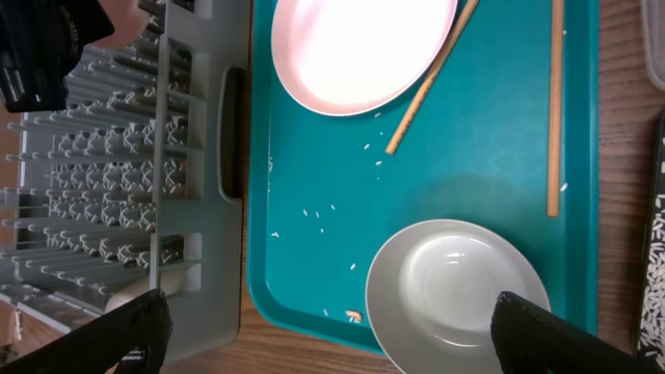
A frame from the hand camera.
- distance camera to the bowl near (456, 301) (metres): 0.265
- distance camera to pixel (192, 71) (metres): 0.351
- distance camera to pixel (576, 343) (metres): 0.064
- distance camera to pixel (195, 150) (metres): 0.345
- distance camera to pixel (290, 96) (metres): 0.362
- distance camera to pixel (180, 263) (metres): 0.331
